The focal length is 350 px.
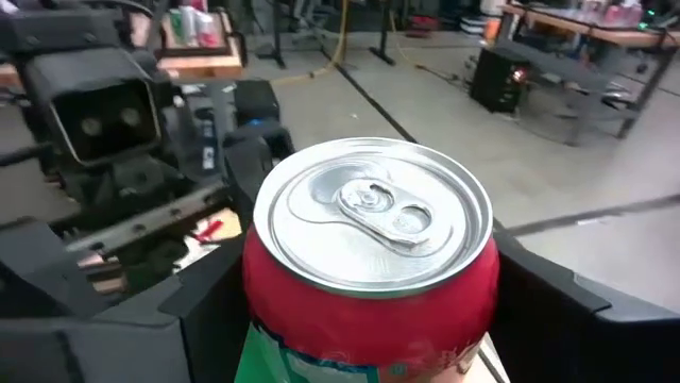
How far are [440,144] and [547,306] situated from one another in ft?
8.681

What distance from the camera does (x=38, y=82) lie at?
16.3cm

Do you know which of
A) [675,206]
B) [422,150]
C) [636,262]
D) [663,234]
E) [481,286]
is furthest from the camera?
[675,206]

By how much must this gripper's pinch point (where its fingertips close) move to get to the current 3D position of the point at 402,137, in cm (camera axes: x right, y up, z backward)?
(47.9, 41.5, -257.1)

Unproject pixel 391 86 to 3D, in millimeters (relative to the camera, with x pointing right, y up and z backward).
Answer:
(547, 1062, -3590)

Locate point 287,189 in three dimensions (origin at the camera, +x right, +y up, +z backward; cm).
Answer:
(-1.2, 0.0, -8.4)

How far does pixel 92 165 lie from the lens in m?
0.177

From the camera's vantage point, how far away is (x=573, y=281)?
7.2cm

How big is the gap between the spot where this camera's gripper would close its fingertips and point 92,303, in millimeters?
109

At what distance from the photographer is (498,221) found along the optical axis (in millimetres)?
1879

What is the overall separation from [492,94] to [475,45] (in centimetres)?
205.6

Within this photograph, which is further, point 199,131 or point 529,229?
point 199,131

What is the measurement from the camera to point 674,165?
97.51 inches

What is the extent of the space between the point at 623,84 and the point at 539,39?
79.9 centimetres

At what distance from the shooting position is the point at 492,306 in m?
0.079

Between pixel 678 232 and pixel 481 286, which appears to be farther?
pixel 678 232

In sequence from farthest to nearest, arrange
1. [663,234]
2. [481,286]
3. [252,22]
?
1. [252,22]
2. [663,234]
3. [481,286]

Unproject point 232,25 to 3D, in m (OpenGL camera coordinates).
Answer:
(-0.524, 0.805, -1.688)

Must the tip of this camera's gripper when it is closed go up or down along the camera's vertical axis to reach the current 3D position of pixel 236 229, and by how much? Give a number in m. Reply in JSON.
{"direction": "down", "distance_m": 0.047}

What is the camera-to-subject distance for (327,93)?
3349 millimetres

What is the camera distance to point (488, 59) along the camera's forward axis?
3082mm

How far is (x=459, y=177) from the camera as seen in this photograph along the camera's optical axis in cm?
8.6

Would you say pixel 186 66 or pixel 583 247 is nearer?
pixel 186 66

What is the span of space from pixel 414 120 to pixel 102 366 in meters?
3.014

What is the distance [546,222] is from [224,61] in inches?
71.30

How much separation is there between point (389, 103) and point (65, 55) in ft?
10.419

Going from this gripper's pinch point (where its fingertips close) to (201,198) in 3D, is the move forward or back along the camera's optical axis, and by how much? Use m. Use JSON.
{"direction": "forward", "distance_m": 0.094}
